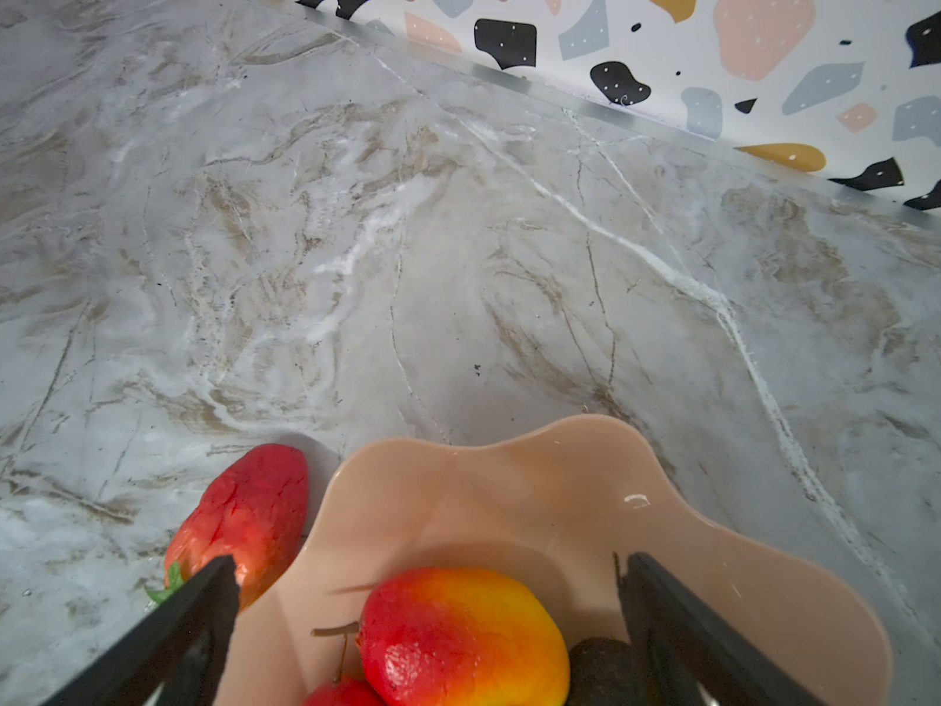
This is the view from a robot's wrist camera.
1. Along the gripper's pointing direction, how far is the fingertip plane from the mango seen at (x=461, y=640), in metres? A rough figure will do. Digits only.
0.02
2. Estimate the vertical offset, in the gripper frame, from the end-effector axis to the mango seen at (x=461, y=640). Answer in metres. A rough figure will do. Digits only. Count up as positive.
-0.06
